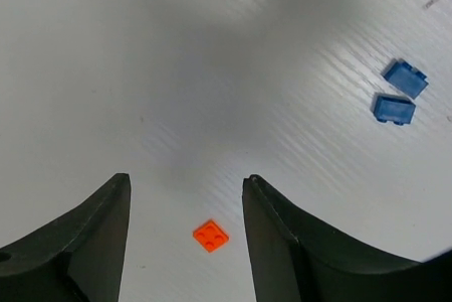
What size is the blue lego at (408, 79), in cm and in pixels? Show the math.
Real span ≈ 1.8 cm
Edges: (390, 66), (422, 90)
Span in pixels = √((422 - 390)² + (90 - 66)²) = 40 px
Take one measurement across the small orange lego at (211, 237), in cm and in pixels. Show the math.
Real span ≈ 1.8 cm
Edges: (201, 225), (220, 246)
Span in pixels = √((220 - 201)² + (246 - 225)²) = 28 px
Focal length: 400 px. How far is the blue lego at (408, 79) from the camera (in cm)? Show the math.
Depth = focal length · real span / span in pixels = 400 · 1.8 / 40 = 18.0 cm
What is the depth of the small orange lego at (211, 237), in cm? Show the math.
Depth = focal length · real span / span in pixels = 400 · 1.8 / 28 = 25.7 cm
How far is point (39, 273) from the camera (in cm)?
6.1
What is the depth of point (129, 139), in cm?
22.9
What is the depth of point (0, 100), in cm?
23.7
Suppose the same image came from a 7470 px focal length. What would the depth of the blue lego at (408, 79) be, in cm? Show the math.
Depth = focal length · real span / span in pixels = 7470 · 1.8 / 40 = 336.1 cm
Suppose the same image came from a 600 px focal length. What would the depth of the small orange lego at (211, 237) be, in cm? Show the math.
Depth = focal length · real span / span in pixels = 600 · 1.8 / 28 = 38.6 cm
